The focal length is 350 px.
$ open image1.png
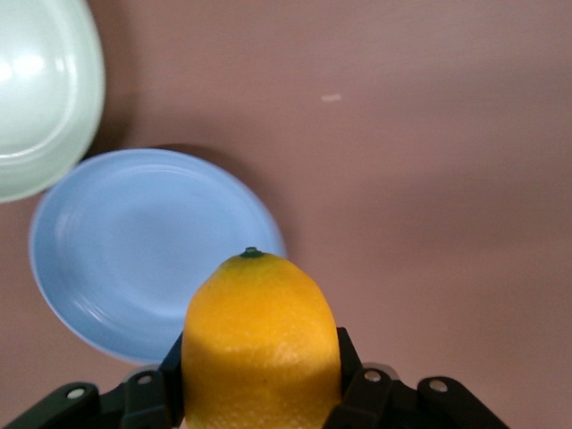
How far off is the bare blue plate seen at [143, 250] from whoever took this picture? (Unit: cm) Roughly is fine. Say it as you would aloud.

twenty-eight centimetres

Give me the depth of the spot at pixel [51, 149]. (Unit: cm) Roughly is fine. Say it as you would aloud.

twenty-four centimetres

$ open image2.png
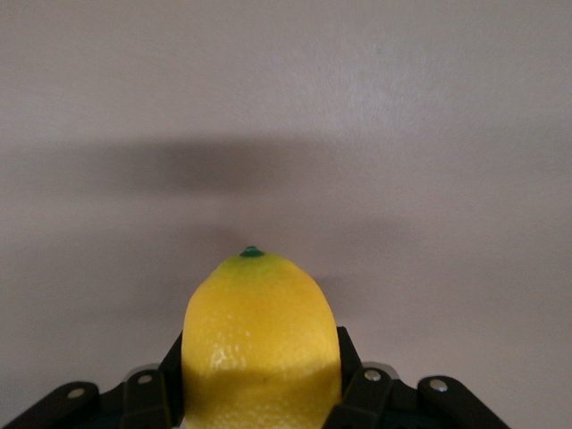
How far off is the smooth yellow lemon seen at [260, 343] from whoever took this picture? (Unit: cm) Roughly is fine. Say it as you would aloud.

eleven centimetres

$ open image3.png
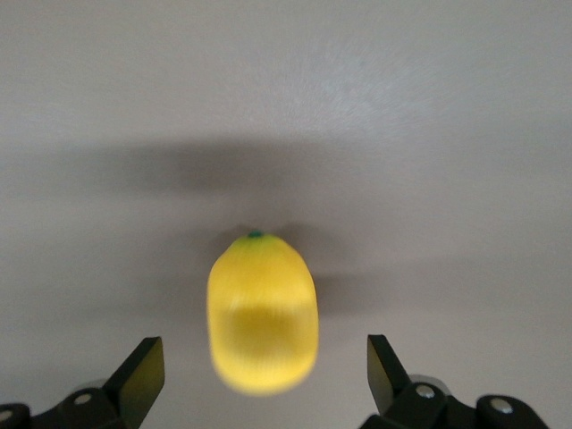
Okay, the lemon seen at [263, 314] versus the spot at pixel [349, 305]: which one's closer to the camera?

the lemon seen at [263, 314]

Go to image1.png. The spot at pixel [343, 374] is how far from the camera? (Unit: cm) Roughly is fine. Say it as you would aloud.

twelve centimetres

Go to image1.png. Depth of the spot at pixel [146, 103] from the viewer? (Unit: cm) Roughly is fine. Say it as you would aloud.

twenty-four centimetres

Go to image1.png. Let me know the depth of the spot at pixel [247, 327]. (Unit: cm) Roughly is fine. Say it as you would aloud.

twelve centimetres

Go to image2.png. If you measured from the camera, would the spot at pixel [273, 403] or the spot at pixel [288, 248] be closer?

the spot at pixel [273, 403]

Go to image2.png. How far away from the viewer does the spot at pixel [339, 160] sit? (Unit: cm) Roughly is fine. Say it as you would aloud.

nineteen centimetres

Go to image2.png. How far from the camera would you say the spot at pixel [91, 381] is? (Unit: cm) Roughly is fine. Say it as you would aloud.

twenty-three centimetres

